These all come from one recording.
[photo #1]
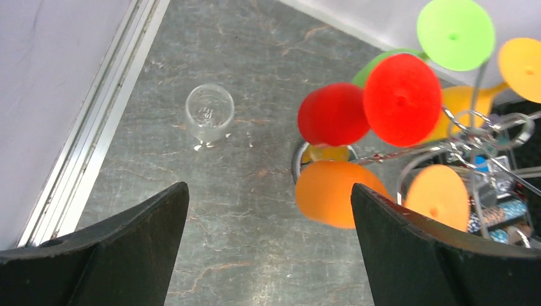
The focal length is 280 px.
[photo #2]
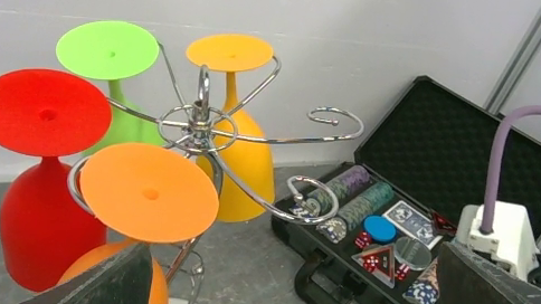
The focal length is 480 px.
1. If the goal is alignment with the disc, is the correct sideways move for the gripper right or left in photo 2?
left
